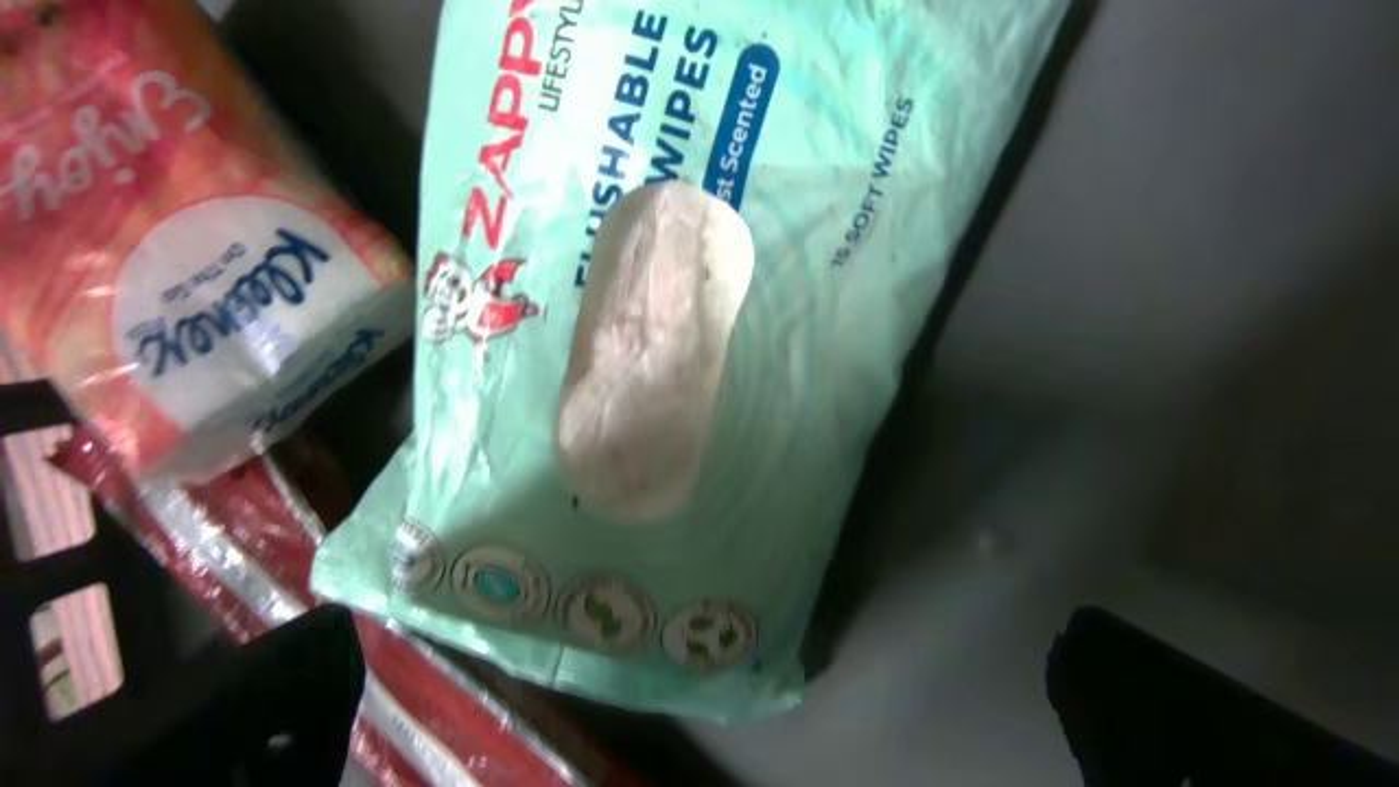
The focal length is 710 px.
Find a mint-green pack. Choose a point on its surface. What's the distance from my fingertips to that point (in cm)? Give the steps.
Where the fingertips would meet: at (696, 646), depth: about 9.5 cm
Mint-green pack: at (827, 108), depth: about 8.7 cm
Ahead = object depth - fingertip depth = 8.7 - 9.5 = -0.8 cm
Right of the fingertips: about 1.6 cm
Down from the fingertips: about -6.9 cm
Total distance = sqrt(ahead^2 + right^2 + down^2) = sqrt((-0.8)^2 + 1.6^2 + (-6.9)^2) = 7.1 cm
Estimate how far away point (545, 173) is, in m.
0.087
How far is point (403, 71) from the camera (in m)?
0.130
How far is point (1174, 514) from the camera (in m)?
0.112
